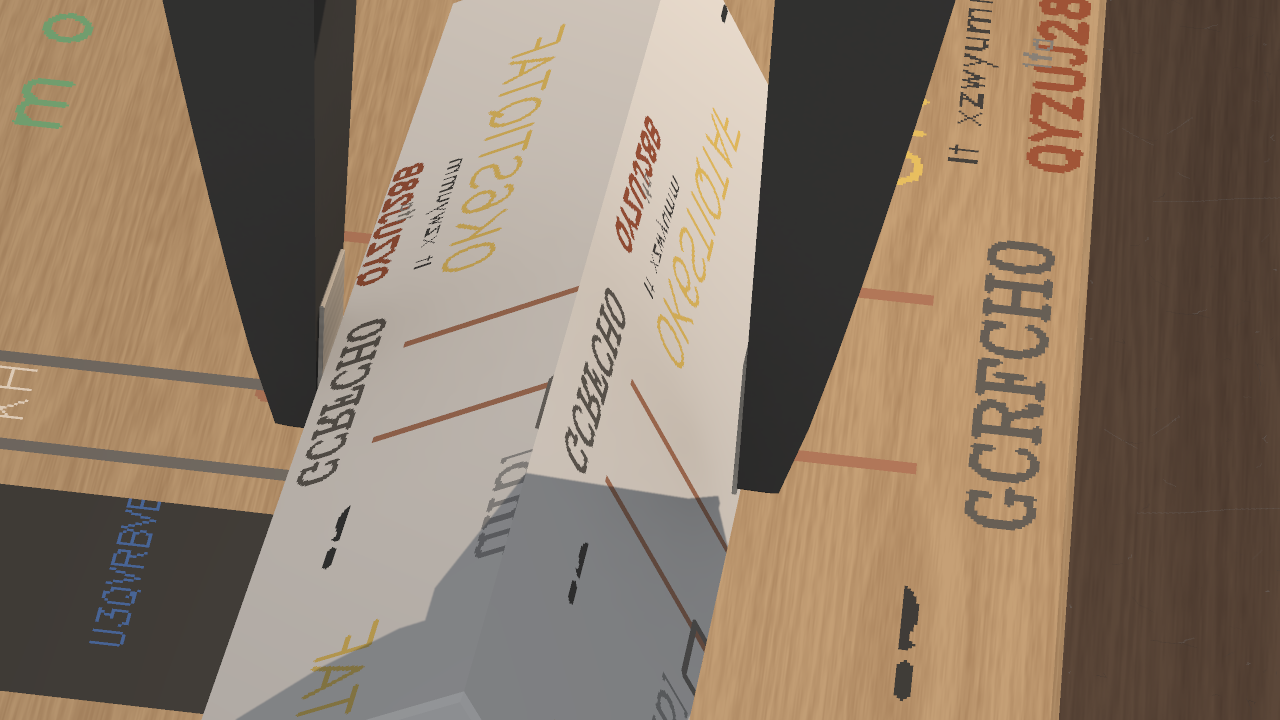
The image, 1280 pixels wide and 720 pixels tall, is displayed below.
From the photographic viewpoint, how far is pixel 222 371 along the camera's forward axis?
1172 mm

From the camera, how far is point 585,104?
0.685 metres

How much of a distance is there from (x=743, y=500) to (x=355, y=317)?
0.489 m

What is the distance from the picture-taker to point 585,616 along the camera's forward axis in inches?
24.09

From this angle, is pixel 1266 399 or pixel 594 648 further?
pixel 1266 399

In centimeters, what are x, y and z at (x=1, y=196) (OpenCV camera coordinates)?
(-16.2, -4.1, 121.6)

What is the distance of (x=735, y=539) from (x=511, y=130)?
1.499ft

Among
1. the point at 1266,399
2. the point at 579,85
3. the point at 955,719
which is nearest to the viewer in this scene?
the point at 579,85

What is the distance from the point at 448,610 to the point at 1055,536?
0.568 metres

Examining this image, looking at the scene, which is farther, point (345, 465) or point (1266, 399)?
point (1266, 399)

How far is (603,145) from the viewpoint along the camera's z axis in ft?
2.204

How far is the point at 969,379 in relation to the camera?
3.880 ft

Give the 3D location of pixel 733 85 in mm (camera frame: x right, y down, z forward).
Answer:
(14, -41, 719)

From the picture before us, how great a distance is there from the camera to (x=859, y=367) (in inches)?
46.61

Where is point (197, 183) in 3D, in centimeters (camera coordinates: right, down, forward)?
(-11.3, -4.5, 122.3)

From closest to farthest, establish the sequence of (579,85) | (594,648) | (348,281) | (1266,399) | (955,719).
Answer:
1. (594,648)
2. (579,85)
3. (955,719)
4. (348,281)
5. (1266,399)

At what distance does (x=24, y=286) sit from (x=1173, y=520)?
1.052m

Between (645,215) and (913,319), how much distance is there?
531 mm

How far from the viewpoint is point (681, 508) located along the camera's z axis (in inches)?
25.67

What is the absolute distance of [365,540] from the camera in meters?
0.613

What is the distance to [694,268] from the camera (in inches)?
26.88

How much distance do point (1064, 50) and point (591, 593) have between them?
0.684 metres

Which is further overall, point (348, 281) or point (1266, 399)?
point (1266, 399)
